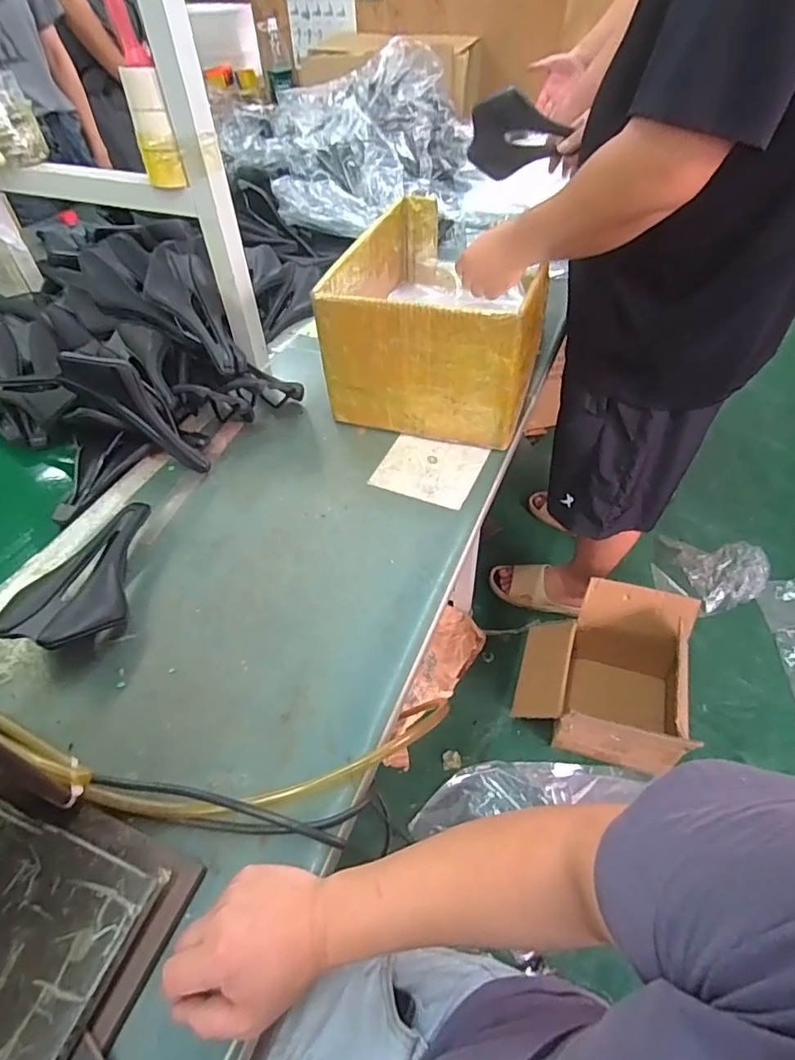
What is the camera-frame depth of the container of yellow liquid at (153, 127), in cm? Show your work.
Edge pixels: (134, 66), (170, 190)
Real size parallel to the image plane ≈ 18.2 cm
Size in the image = √((170 - 134)² + (190 - 66)²) = 129 px
Focal length ≈ 540 px
Depth = focal length × real size / size in the image = 540 × 18.2 / 129 = 76.2 cm
